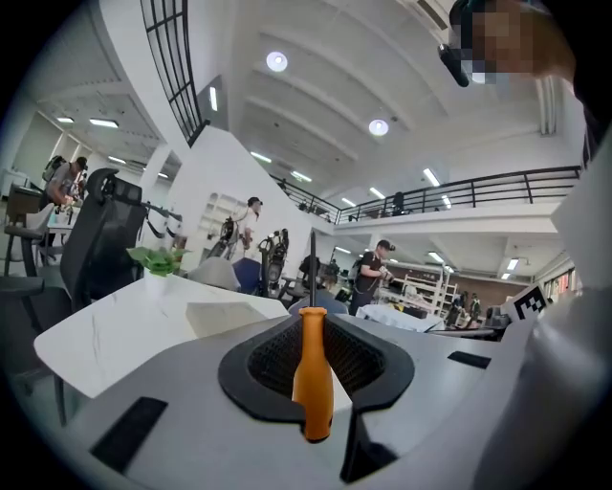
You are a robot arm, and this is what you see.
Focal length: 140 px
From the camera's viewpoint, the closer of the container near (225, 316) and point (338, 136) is the container near (225, 316).
